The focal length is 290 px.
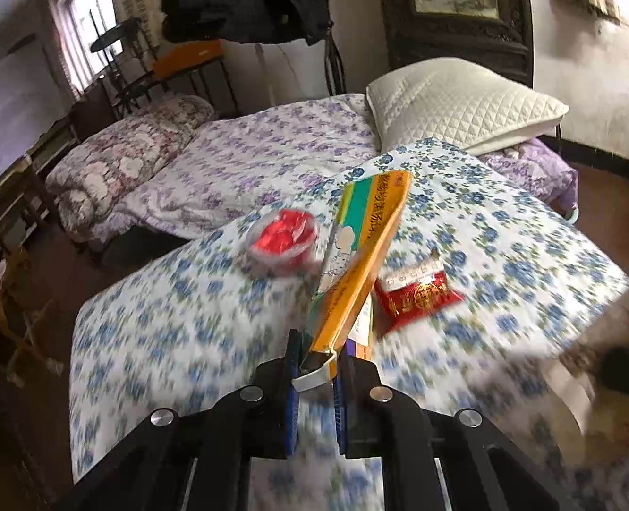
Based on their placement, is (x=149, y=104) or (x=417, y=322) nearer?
(x=417, y=322)

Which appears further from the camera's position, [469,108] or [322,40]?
[322,40]

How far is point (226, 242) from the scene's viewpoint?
0.263 m

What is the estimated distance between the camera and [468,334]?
0.514ft

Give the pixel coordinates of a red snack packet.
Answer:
(416, 293)

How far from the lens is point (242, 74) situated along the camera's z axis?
4.372 feet

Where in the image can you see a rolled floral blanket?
(128, 161)

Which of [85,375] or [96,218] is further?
[96,218]

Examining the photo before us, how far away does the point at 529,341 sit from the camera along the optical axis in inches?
5.52

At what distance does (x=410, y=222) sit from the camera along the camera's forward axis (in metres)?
0.236

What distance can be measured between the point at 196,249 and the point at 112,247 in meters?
1.446

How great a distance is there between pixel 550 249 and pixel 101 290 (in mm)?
1517

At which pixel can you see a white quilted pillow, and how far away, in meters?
(459, 99), 0.462 meters

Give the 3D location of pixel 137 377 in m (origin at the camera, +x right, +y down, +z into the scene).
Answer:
(-0.137, 0.093, 0.180)

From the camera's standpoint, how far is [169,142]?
41.22 inches

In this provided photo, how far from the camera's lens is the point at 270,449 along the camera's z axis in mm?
63

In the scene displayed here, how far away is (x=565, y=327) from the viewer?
0.447ft

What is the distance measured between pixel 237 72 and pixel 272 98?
309 mm

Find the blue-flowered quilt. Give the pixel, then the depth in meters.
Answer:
[482, 227], 0.214 meters

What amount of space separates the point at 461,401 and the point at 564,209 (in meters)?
0.491

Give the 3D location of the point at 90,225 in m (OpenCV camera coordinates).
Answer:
(-0.852, -0.124, 0.866)
